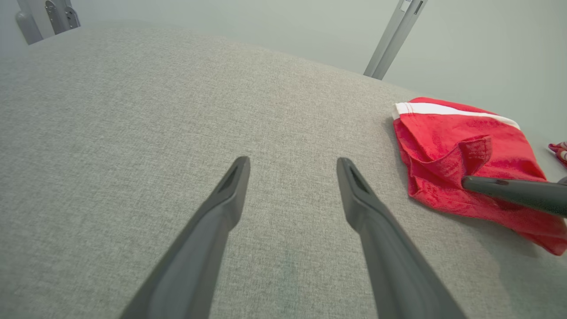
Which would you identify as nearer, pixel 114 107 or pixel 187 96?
pixel 114 107

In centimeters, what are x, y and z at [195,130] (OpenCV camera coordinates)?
(-8.3, -2.0, 19.7)

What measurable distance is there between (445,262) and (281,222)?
0.136 m

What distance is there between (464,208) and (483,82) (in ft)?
2.546

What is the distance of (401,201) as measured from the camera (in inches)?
7.68

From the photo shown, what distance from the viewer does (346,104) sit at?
291mm

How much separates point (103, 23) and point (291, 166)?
0.409 meters

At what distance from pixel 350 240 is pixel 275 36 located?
0.658m

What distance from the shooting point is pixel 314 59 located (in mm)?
694

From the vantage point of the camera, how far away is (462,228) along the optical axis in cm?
19.1

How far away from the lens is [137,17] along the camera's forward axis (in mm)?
651

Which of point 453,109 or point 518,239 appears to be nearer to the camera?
point 518,239

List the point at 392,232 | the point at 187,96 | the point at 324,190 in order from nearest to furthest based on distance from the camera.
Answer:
the point at 392,232
the point at 324,190
the point at 187,96

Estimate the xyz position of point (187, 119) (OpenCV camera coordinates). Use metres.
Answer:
(-0.093, -0.031, 0.203)

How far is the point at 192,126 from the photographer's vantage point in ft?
0.654

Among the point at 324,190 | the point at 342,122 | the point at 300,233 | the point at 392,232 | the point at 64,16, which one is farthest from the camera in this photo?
the point at 64,16

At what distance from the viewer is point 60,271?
114 millimetres

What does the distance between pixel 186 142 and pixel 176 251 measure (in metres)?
0.142

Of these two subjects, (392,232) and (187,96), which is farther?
(187,96)

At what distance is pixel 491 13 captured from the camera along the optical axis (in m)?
0.568

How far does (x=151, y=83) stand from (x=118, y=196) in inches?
5.51

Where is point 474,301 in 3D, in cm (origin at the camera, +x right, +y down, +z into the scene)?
(14.3, 11.4, 15.3)

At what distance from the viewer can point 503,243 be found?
0.191 m
